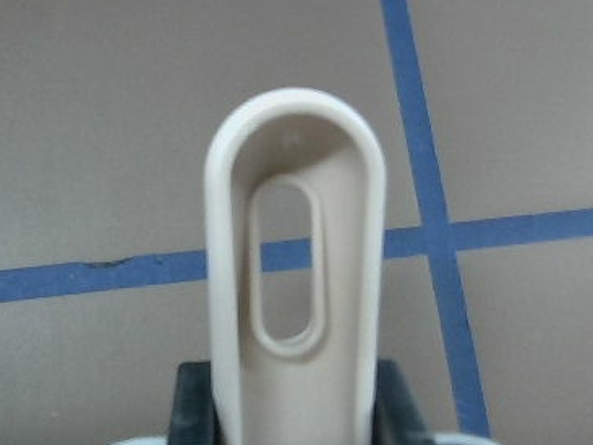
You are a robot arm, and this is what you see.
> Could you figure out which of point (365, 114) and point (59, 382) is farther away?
point (365, 114)
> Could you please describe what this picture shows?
A pale, round-topped plastic object with an elongated slot is seen close up in front of a greyish-brown surface marked with crossing strips of tape, with dark gripper parts at the bottom edge.
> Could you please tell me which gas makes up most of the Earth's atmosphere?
Nitrogen.
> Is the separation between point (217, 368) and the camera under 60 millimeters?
no
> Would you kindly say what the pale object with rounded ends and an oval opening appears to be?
It appears to be a pale plastic handle or holder of some kind, though its exact use isn't clear.
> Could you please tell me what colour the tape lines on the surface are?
They are blue.
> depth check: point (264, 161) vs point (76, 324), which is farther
point (76, 324)
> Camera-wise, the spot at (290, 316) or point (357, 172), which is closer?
point (357, 172)
